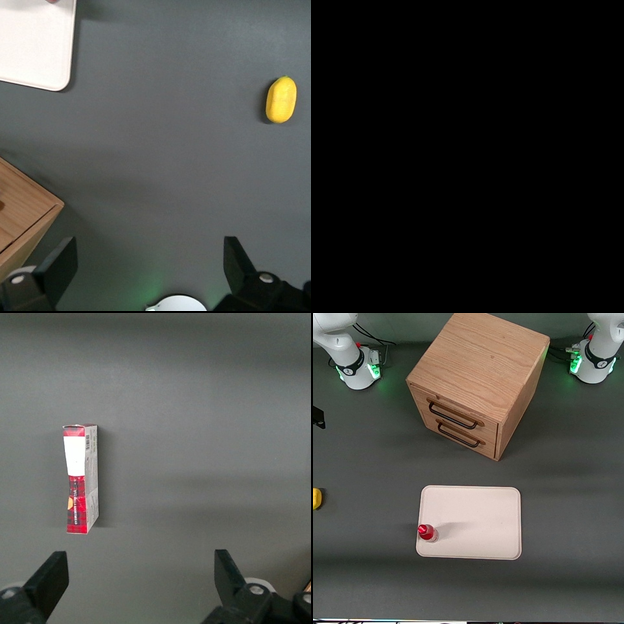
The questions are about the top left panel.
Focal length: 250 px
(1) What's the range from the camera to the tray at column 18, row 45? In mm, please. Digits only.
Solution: 509
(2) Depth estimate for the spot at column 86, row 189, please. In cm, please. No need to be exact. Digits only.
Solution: 59
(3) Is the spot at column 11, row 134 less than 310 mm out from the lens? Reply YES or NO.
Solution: NO
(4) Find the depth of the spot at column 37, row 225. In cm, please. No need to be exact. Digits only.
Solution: 49
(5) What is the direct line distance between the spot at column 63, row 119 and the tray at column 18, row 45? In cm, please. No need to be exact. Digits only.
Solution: 17
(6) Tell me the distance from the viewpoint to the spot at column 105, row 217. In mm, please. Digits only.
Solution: 605
